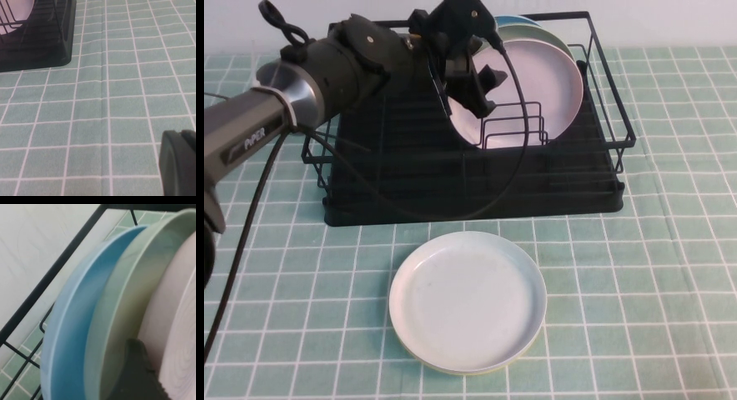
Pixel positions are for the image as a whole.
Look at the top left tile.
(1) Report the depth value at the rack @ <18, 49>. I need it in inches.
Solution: about 16.4 in
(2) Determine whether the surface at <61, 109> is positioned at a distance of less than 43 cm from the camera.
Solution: yes
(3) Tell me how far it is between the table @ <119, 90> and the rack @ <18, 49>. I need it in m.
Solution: about 0.196 m
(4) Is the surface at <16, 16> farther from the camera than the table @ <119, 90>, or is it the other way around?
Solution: the surface at <16, 16>
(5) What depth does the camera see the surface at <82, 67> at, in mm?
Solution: about 394 mm
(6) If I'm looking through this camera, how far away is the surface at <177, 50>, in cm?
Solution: about 40.2 cm
